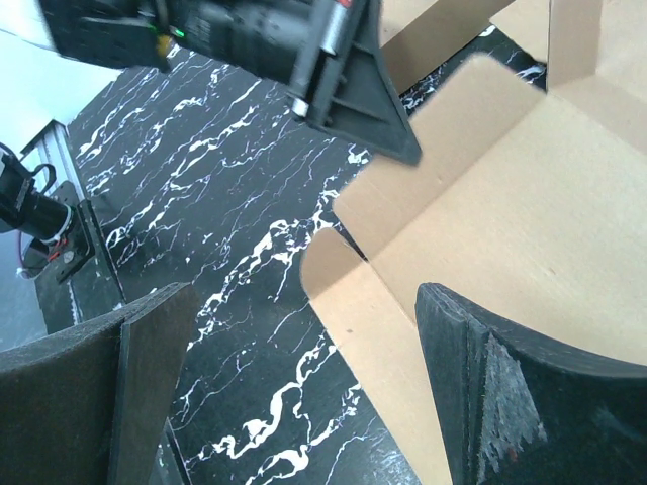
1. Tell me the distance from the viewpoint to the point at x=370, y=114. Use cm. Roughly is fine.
Maybe 28 centimeters.
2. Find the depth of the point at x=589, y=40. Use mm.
Around 297 millimeters.
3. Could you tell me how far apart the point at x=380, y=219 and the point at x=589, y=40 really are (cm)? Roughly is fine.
My estimate is 21 centimeters.
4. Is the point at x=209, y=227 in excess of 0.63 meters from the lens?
no
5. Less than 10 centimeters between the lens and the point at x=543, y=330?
no
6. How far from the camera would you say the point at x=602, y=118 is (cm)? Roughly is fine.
It's about 29 centimeters away.
